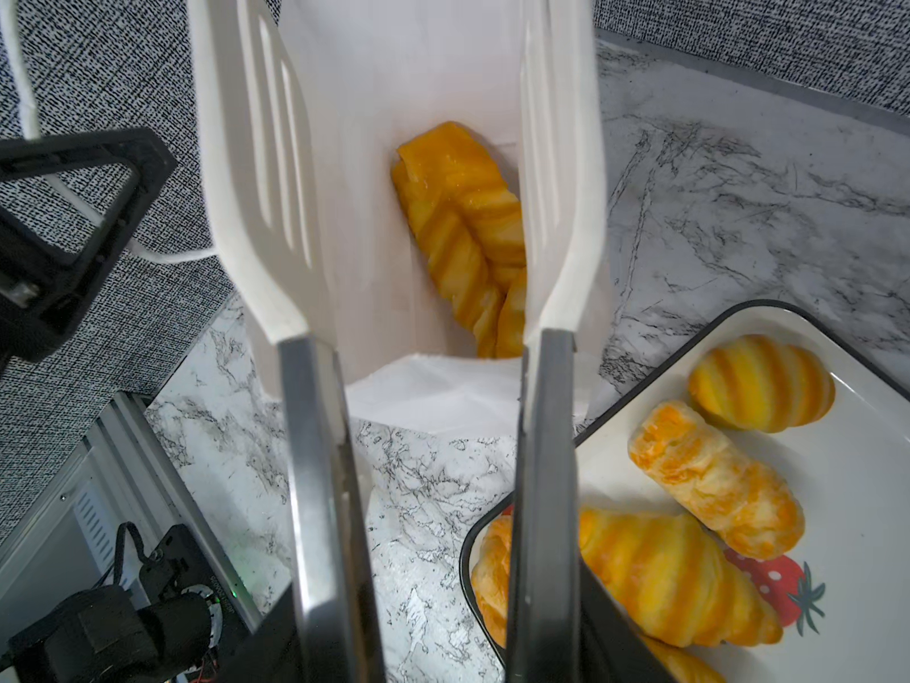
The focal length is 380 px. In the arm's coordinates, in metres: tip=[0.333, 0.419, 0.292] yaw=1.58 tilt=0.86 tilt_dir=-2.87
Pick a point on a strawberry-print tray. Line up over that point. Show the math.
Strawberry-print tray: at (886, 593)
Where the gripper would land: (544, 507)
Offset right in the image ≈ 0.225 m
Offset up in the image ≈ -0.045 m
Image right, in the arm's axes = (cos(yaw), sin(yaw)) = (cos(1.58), sin(1.58)) = (-0.009, 1.000)
Image up, in the arm's axes = (-sin(yaw), cos(yaw)) = (-1.000, -0.009)
Move = offset right × image right + offset up × image up = 0.225 × (-0.009, 1.000) + (-0.045) × (-1.000, -0.009) = (0.043, 0.225) m
Goal = tip + move = (0.333, 0.419) + (0.043, 0.225) = (0.376, 0.644) m
Distance to move = √(0.043² + 0.225²) = 0.229 m
Lined up before moving (within 0.02 m)? 0.229 ≥ 0.02, so no
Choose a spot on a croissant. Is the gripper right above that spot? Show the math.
Croissant: at (727, 487)
Where the gripper would land: (544, 507)
Offset right in the image ≈ 0.128 m
Offset up in the image ≈ 0.017 m
Image right, in the arm's axes = (cos(yaw), sin(yaw)) = (cos(1.58), sin(1.58)) = (-0.009, 1.000)
Image up, in the arm's axes = (-sin(yaw), cos(yaw)) = (-1.000, -0.009)
Move = offset right × image right + offset up × image up = 0.128 × (-0.009, 1.000) + 0.017 × (-1.000, -0.009) = (-0.018, 0.128) m
Goal = tip + move = (0.333, 0.419) + (-0.018, 0.128) = (0.315, 0.547) m
Distance to move = √((-0.018)² + 0.128²) = 0.129 m
Lined up (within 0.02 m)? 0.129 ≥ 0.02, so no
